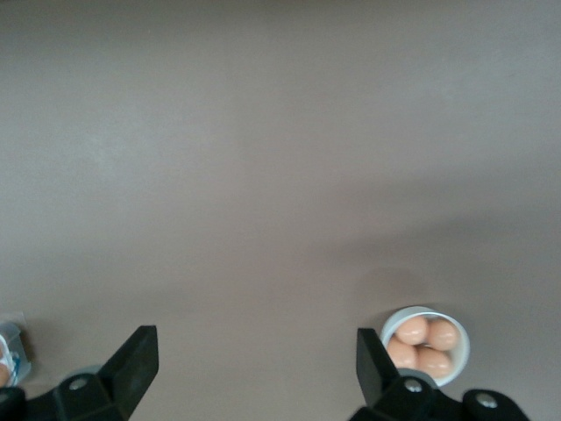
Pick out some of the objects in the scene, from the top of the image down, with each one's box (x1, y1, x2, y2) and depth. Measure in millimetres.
- white bowl: [380, 306, 470, 387], 474 mm
- brown egg: [395, 316, 428, 345], 459 mm
- brown egg: [427, 318, 459, 351], 463 mm
- brown egg: [387, 337, 417, 369], 466 mm
- brown egg: [417, 346, 453, 379], 464 mm

